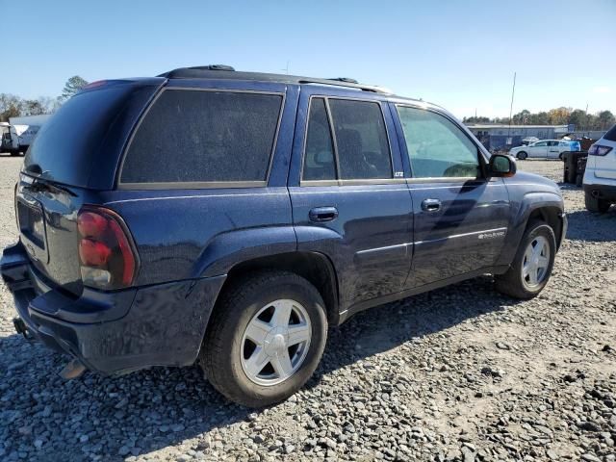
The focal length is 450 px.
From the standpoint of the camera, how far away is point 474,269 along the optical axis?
3.98 m

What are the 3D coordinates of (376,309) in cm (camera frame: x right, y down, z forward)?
(66, 75, 428)

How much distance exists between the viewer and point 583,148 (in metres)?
24.2

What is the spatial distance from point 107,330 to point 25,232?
121 cm

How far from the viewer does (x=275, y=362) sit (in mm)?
2732

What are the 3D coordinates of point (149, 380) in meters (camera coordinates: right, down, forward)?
(-1.07, 1.01, 3.02)

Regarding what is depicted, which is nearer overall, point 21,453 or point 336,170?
point 21,453

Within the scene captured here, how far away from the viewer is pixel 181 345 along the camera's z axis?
2352 millimetres

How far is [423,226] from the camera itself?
337 cm

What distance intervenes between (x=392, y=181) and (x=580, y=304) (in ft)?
8.82

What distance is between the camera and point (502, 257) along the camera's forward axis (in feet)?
13.7

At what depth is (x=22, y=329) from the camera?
274 centimetres

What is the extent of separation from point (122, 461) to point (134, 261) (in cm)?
106

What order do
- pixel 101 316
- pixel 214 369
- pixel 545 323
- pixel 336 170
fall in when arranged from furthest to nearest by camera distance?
pixel 545 323
pixel 336 170
pixel 214 369
pixel 101 316

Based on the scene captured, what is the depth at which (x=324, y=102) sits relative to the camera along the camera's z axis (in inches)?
118

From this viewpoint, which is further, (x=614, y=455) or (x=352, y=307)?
(x=352, y=307)

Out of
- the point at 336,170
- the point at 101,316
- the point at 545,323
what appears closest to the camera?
the point at 101,316

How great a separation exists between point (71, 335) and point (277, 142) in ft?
4.93

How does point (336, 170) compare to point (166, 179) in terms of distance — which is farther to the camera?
point (336, 170)

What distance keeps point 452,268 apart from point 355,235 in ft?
4.06

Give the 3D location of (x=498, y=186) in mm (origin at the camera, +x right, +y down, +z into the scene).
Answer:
(1707, -402, 4027)

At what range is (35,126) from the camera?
109ft

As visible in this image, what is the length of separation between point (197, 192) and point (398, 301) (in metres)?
2.75
